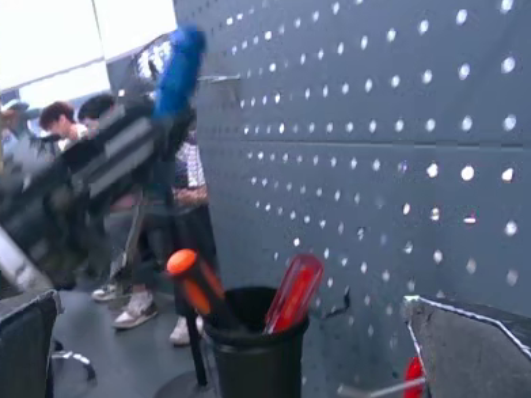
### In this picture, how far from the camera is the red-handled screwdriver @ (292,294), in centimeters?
37.5 centimeters

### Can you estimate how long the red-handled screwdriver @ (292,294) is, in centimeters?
6.0 centimeters

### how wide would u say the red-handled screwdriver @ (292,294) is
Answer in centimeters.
2.4 centimeters

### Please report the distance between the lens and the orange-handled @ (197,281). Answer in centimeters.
38.3 centimeters

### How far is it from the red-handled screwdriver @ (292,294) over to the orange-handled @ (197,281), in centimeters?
6.7 centimeters

